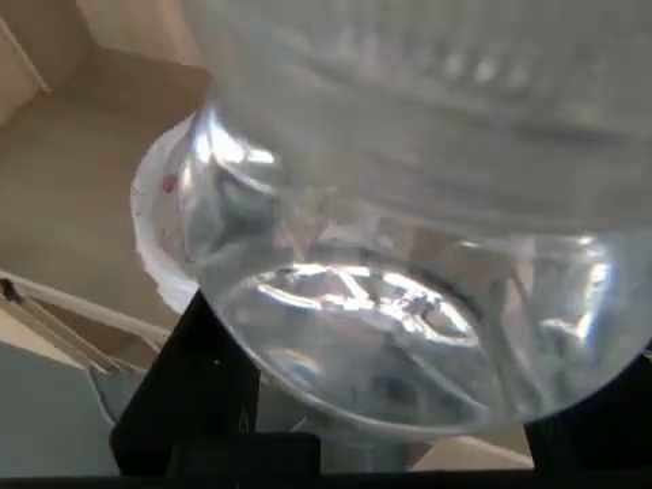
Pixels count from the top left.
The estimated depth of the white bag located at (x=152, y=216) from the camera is 56 centimetres.
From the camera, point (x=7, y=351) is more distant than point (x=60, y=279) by 68 centimetres.
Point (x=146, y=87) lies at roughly 82 centimetres from the camera.
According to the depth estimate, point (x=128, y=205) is 67 centimetres from the camera.
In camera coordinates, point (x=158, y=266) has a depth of 52 centimetres.
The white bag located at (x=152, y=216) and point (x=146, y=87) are 38 centimetres apart.
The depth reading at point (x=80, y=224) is 66 centimetres.
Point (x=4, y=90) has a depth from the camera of 72 centimetres.
